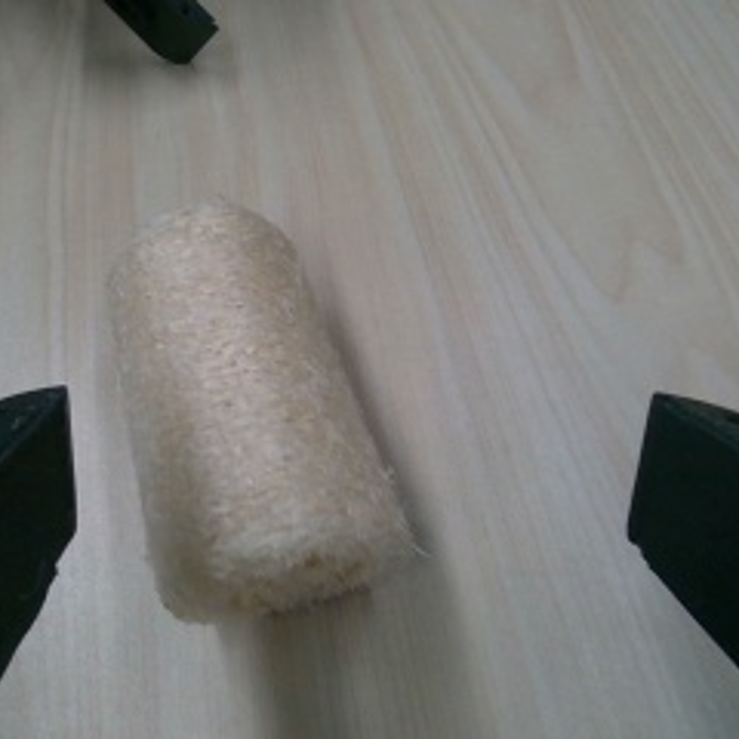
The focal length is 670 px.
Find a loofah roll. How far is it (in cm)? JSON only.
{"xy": [250, 407], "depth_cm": 11.8}
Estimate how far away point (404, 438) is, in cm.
16.7
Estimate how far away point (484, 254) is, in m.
0.192
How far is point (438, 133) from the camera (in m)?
0.216
